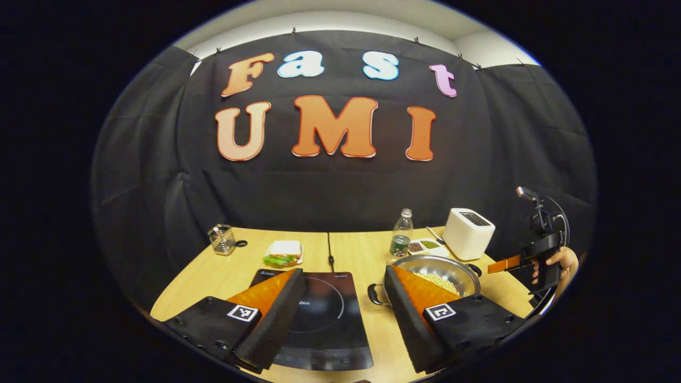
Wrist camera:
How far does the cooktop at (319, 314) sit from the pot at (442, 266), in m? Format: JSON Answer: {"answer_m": 0.374}
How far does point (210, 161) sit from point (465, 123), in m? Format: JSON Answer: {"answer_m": 1.307}
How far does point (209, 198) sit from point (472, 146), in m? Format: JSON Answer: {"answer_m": 1.434}
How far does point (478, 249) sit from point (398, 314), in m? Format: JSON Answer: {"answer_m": 0.597}
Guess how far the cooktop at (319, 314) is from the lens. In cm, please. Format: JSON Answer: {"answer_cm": 27.4}
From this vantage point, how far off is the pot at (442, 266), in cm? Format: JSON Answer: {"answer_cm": 39.7}
